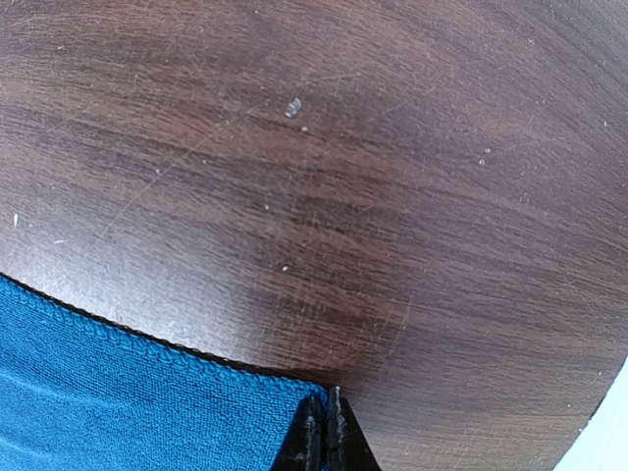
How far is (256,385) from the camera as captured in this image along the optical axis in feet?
0.30

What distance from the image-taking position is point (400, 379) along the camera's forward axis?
9.2 centimetres

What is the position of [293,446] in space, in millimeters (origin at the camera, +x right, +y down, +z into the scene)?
(-6, 48, 65)

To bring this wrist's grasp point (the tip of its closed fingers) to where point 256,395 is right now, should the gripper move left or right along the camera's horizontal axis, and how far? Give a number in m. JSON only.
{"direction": "left", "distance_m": 0.020}

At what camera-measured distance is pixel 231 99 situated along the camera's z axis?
0.08m

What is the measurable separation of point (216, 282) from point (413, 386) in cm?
6.6

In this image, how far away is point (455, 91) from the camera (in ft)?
0.25

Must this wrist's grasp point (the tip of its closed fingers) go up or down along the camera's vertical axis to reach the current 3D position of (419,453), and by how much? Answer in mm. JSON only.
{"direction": "down", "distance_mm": 26}

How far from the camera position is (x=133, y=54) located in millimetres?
73

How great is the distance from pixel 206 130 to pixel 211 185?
0.56 inches

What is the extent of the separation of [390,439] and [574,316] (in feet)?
0.26

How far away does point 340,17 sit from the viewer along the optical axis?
0.07 metres

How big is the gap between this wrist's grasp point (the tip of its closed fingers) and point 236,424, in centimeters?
2.9

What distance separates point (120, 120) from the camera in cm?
7.6

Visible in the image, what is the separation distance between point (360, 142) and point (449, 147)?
2.4cm

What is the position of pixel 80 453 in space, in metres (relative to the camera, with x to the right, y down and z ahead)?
(-0.103, 0.095, 0.095)

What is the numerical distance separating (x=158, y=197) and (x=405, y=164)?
0.07 metres

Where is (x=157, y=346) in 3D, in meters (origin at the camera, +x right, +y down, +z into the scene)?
(-0.048, 0.034, 0.088)

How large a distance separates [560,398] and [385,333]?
8.9 centimetres

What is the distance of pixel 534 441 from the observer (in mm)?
102

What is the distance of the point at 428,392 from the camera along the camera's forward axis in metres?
0.09

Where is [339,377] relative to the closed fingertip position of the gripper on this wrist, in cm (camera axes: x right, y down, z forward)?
(0.4, -1.3, -0.1)
